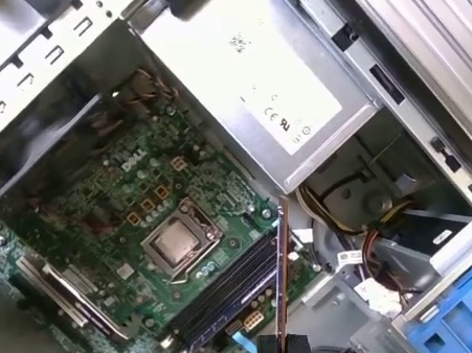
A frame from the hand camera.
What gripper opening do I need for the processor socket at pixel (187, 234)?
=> Roughly 7 cm.
